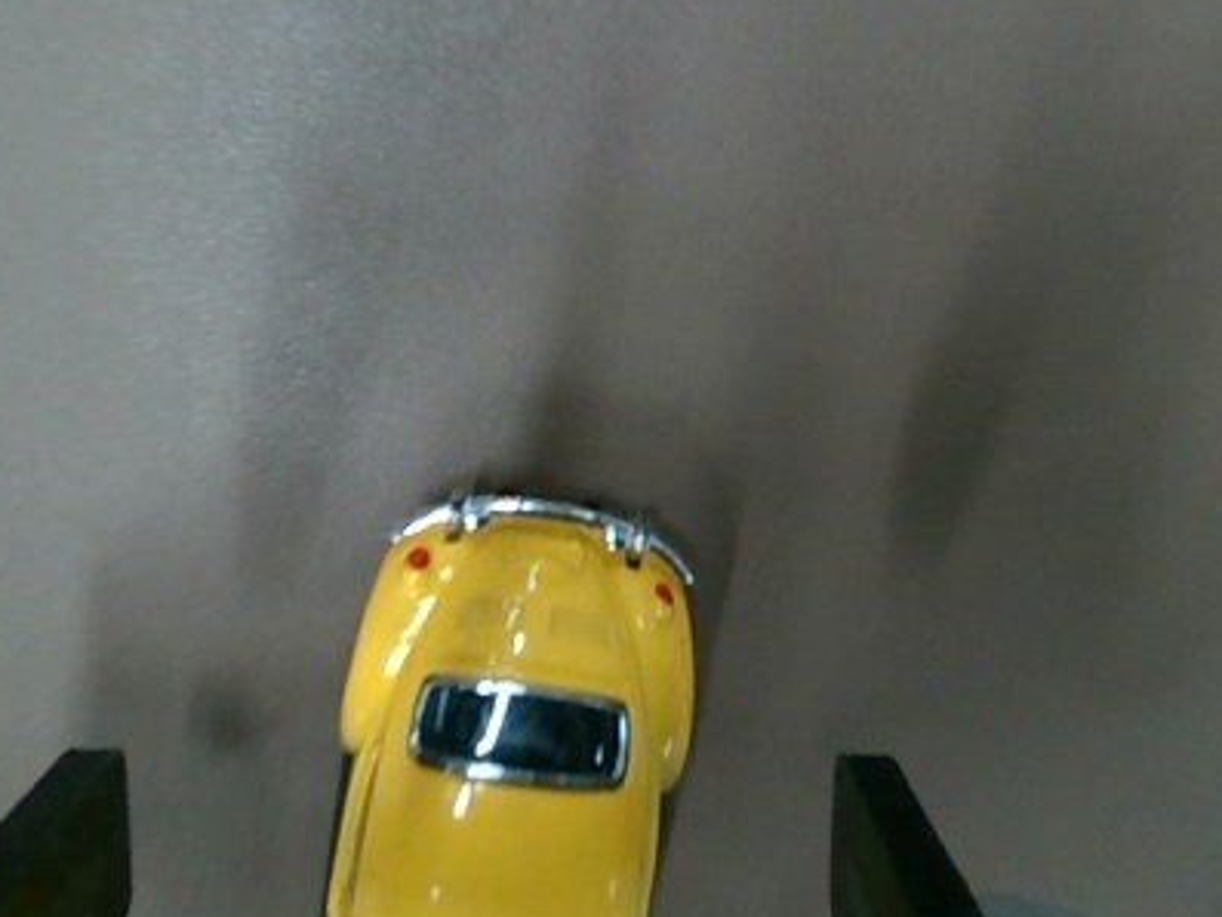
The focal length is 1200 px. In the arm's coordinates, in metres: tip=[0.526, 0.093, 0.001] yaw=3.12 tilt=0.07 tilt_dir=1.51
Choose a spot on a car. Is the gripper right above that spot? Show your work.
Car: pixel (521, 681)
Where the gripper would land: (485, 778)
Gap right in the image ≈ 0.007 m
Gap up in the image ≈ 0.023 m
Image right, in the arm's axes = (cos(yaw), sin(yaw)) = (cos(3.12), sin(3.12)) = (-1.000, 0.022)
Image up, in the arm's axes = (-sin(yaw), cos(yaw)) = (-0.022, -1.000)
Move = gap right * image right + gap up * image up = 0.007 * (-1.000, 0.022) + 0.023 * (-0.022, -1.000) = (-0.008, -0.023) m
Target = tip + move = (0.526, 0.093) + (-0.008, -0.023) = (0.518, 0.070) m
Distance to move = sqrt((-0.008)^2 + (-0.023)^2) = 0.024 m
Lined up (within 0.02 m)? 0.024 >= 0.02, so no
